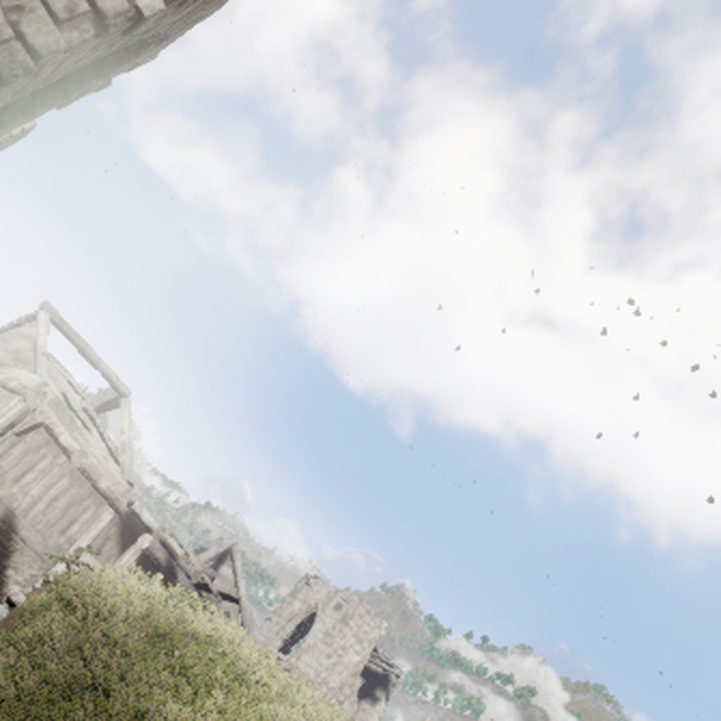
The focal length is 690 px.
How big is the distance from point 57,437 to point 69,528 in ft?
9.63

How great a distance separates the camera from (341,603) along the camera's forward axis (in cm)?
3820

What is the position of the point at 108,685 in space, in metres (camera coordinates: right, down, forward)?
(-2.34, 2.88, 6.62)

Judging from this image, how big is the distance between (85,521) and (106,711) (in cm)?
1697

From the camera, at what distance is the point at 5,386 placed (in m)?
20.8

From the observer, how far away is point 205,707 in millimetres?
6208

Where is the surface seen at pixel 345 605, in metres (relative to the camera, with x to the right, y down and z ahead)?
(-1.11, 12.12, 37.87)

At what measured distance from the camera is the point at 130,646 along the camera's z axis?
706cm

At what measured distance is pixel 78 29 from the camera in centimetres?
649

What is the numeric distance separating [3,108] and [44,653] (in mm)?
6196

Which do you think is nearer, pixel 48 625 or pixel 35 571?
pixel 48 625

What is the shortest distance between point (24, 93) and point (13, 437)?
500 inches

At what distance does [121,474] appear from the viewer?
23.3 m

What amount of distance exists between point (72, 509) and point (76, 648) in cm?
1523

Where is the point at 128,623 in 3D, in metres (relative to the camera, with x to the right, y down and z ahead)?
(-2.68, 2.87, 8.11)

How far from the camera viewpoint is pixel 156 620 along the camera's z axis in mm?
8264

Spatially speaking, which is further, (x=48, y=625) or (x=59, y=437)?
(x=59, y=437)

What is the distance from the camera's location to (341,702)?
36.2m

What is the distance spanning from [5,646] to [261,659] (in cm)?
292

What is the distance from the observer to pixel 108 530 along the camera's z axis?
22.7m
